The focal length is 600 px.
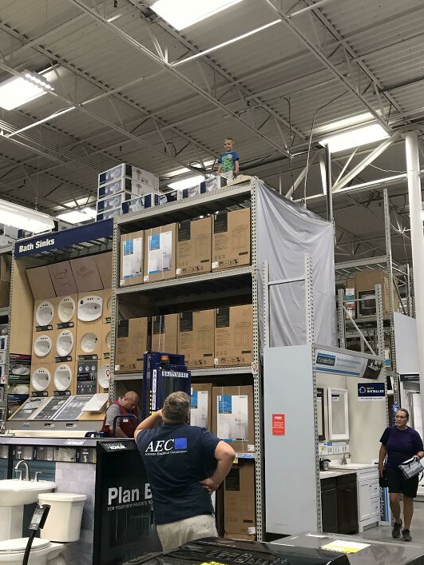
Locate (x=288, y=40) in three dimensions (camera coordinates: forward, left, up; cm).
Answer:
(815, -102, 322)

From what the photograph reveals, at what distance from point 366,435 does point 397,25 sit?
558 centimetres

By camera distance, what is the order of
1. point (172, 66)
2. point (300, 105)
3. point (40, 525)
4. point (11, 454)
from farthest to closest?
point (300, 105) > point (172, 66) > point (11, 454) > point (40, 525)

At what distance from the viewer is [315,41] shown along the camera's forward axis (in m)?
7.81

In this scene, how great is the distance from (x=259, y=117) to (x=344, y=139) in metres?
1.64

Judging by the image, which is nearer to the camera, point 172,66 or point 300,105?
point 172,66

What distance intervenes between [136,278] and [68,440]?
9.40 feet

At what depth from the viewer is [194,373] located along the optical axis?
6214mm

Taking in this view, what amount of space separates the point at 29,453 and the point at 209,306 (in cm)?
328

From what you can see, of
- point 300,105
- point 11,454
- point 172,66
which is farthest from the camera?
point 300,105

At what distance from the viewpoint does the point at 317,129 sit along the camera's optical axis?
10412 mm

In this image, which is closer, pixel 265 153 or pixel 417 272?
pixel 417 272

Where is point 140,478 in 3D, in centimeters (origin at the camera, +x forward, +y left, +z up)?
(415, 50, -137)

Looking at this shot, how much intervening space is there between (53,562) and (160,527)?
1.31m

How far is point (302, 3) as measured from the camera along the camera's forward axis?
7343 millimetres

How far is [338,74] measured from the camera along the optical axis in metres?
8.23

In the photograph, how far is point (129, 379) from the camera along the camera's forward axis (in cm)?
689

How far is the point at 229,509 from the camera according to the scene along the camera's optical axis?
225 inches

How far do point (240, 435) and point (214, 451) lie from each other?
277 centimetres

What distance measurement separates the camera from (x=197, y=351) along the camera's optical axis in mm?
6275

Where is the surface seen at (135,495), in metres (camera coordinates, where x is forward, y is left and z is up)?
(4.08, 0.53, -1.47)

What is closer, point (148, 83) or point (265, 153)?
point (148, 83)

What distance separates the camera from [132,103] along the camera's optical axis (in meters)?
9.71
